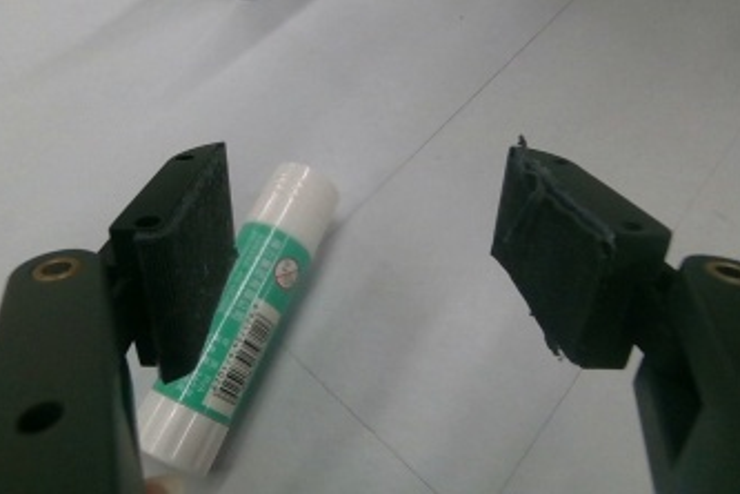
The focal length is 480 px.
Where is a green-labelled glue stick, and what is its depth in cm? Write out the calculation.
Pixel: (234, 321)
Edges: (165, 458), (312, 169)
Apparent size = √((312 − 165)² + (458 − 169)²) = 324 px
True size ≈ 9.5 cm
Distance from the camera = focal length × true size ÷ apparent size = 480 × 9.5 ÷ 324 = 14.1 cm
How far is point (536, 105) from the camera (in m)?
0.205
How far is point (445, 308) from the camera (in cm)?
16.4
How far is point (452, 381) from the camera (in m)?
0.153
